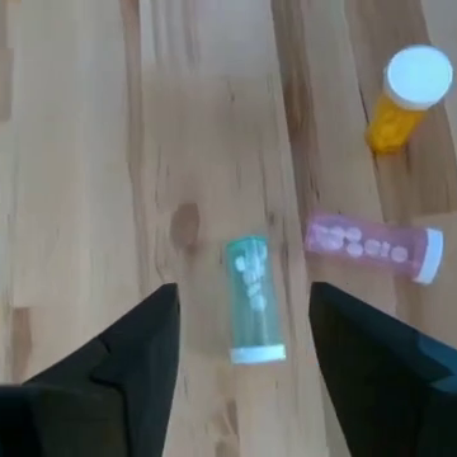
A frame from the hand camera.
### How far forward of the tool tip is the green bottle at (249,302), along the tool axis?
3.7 inches.

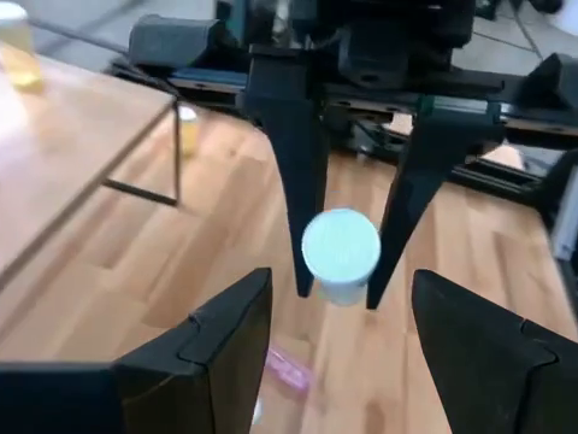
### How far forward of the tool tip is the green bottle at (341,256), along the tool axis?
0.9 inches.

